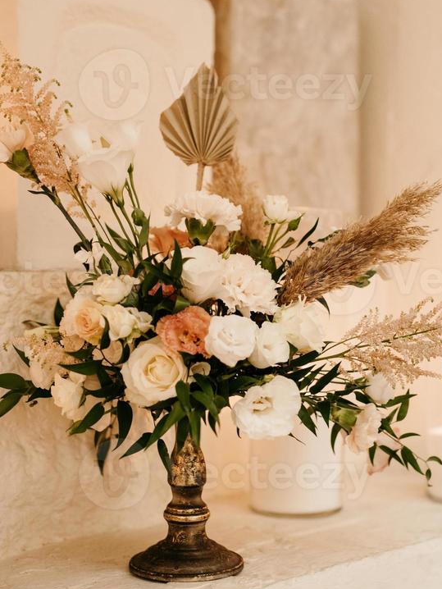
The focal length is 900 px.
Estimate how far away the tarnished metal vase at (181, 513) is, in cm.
100.7
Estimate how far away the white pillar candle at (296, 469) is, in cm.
127.0
